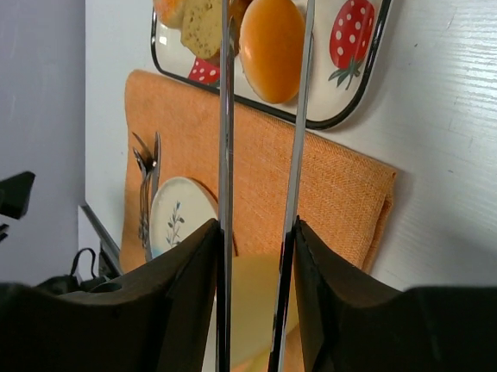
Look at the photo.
> Please say whether the strawberry tray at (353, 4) lies to the right of the robot's hand. True or false?
true
> how far forward along the approach axis is the strawberry tray relative to the finger tips
Still 17.7 centimetres.
> Estimate how much forward motion is left before the fingertips come level with the small bun at (273, 26).
It's 17.3 centimetres.
> How much do the fingers need to go left or right to get in line with the small bun at (273, 26)?
For the small bun at (273, 26): 0.6 centimetres to the right.
